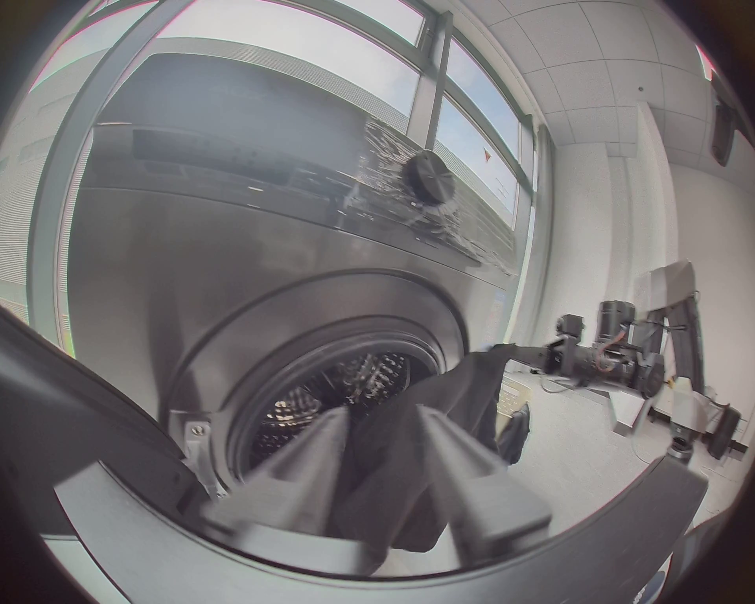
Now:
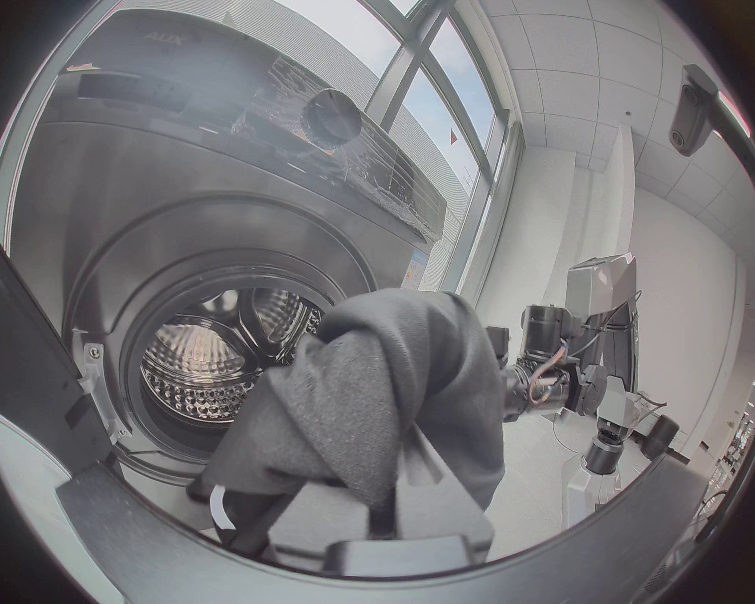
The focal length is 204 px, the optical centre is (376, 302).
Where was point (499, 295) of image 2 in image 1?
[559, 308]
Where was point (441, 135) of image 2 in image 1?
[475, 157]
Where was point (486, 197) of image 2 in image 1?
[529, 209]
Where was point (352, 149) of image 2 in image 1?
[447, 208]
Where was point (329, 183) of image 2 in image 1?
[431, 245]
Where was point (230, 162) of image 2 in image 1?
[343, 238]
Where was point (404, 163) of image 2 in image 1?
[482, 208]
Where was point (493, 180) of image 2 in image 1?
[533, 189]
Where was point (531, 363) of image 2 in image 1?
moved
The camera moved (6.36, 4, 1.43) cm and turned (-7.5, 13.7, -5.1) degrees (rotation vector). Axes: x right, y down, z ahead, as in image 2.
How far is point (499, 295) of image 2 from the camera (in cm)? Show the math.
In image 1: (559, 308)
Lens distortion: too large to triangulate
Depth ≈ 212.2 cm
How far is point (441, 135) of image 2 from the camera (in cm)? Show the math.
In image 1: (475, 157)
Lens distortion: too large to triangulate
Depth ≈ 120.6 cm
